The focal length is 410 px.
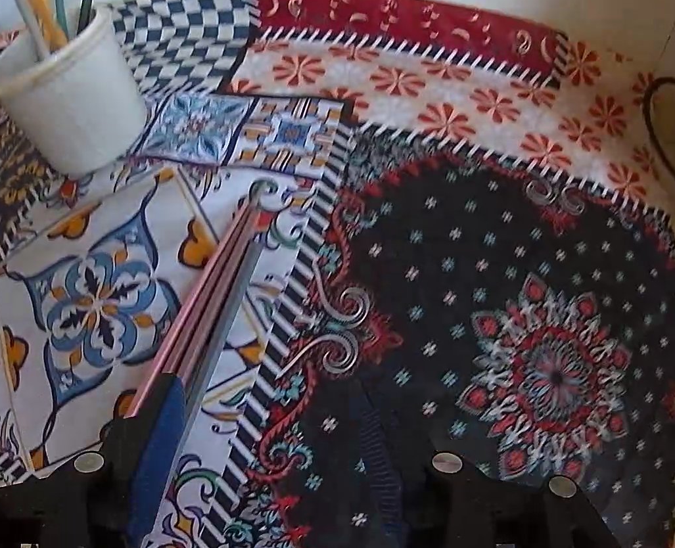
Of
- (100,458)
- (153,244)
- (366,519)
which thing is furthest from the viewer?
(153,244)

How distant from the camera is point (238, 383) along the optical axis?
0.174 meters

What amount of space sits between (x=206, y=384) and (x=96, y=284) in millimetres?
89

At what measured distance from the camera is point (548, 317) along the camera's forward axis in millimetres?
191

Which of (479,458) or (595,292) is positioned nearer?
(479,458)

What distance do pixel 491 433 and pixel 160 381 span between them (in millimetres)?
143

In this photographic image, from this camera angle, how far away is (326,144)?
0.784 feet

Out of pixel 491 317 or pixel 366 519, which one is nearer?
pixel 366 519

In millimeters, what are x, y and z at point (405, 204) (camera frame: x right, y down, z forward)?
(38, -38, 219)

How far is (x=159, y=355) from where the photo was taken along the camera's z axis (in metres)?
0.173

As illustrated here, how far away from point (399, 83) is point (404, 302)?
6.45 inches

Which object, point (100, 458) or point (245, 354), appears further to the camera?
point (245, 354)

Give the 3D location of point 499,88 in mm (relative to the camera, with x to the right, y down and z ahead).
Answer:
(129, -140, 271)

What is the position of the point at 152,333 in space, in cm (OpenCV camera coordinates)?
(-9.0, 2.9, 18.3)

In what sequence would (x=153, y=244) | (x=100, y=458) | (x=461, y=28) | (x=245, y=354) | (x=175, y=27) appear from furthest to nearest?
(x=175, y=27) → (x=461, y=28) → (x=153, y=244) → (x=245, y=354) → (x=100, y=458)

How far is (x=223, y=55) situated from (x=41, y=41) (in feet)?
0.476

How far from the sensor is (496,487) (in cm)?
7.4

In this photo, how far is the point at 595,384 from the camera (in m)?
0.174

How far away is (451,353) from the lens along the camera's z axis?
183mm

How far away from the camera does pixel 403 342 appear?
18.5 centimetres

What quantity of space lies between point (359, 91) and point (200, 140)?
11.3cm

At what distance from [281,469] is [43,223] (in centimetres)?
21.1

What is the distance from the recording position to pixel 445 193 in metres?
0.223
